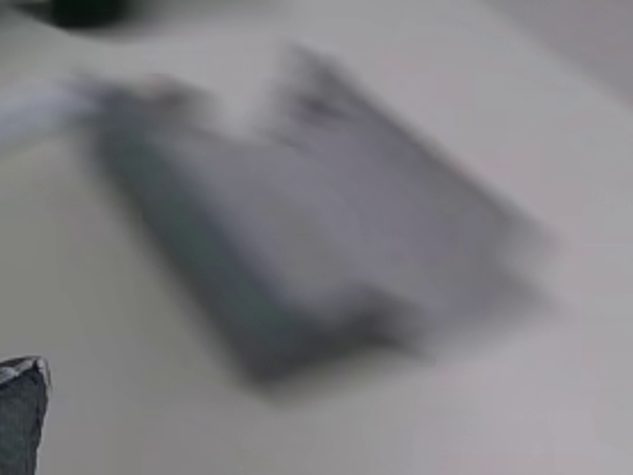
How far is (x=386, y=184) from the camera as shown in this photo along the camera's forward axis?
0.388m

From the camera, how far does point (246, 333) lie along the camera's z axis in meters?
0.293

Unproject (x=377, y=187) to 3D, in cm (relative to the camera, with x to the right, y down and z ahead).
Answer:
(2.5, -2.1, 38.7)

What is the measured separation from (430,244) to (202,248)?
0.316 feet

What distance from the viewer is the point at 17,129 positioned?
376 mm

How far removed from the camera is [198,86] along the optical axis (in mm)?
441

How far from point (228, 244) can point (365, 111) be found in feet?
0.460

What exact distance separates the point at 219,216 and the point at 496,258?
11.6cm

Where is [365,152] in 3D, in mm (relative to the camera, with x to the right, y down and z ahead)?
(22, -37, 406)

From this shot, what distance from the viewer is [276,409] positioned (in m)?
0.268

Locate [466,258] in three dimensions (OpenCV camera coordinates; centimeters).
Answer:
(5.8, 0.8, 35.3)

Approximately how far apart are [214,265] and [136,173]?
0.054 m

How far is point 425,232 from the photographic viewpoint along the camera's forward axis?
364 mm

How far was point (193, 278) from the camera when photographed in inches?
12.18

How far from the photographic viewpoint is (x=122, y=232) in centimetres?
33.1

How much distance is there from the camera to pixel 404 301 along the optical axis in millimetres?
324
